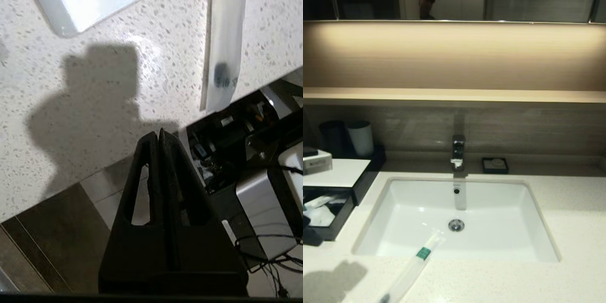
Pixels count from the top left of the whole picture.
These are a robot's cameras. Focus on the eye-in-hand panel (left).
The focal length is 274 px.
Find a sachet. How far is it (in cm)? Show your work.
Pixel: (223, 55)
Endpoints: (205, 55), (240, 58)
Size in the image = √((240 - 205)² + (58 - 55)²) = 35 px
True size ≈ 3.6 cm
Depth = focal length · true size / size in the image = 274 · 3.6 / 35 = 28.2 cm
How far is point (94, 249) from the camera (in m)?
1.080
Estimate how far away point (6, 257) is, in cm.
64.4
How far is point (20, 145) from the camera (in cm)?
28.4
